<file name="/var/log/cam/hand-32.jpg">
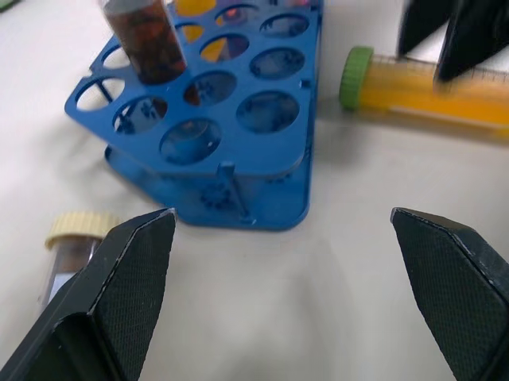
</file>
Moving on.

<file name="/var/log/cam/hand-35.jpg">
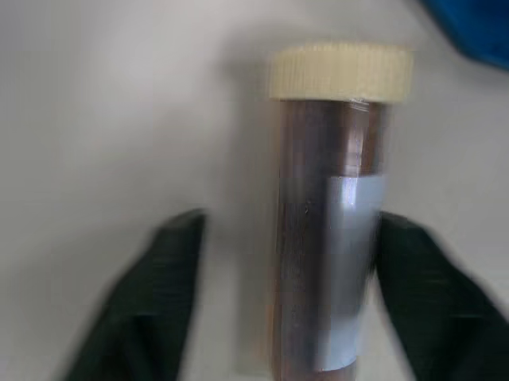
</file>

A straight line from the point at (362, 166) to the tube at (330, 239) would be 2.0 centimetres long.
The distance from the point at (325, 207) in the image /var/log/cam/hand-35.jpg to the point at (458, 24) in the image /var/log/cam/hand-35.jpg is 6.5 centimetres.
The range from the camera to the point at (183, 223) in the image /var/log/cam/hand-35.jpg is 8.8 centimetres.
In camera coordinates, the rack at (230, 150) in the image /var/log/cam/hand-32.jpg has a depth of 13.1 centimetres.
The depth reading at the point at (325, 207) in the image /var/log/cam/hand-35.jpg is 8.0 centimetres.
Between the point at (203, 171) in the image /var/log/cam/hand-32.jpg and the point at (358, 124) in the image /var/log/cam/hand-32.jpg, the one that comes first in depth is the point at (203, 171) in the image /var/log/cam/hand-32.jpg.
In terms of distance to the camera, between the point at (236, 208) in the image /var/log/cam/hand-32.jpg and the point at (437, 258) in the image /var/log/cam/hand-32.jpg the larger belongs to the point at (236, 208) in the image /var/log/cam/hand-32.jpg.
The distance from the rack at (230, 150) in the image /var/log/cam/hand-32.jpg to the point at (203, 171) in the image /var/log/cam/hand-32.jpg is 1.5 centimetres.
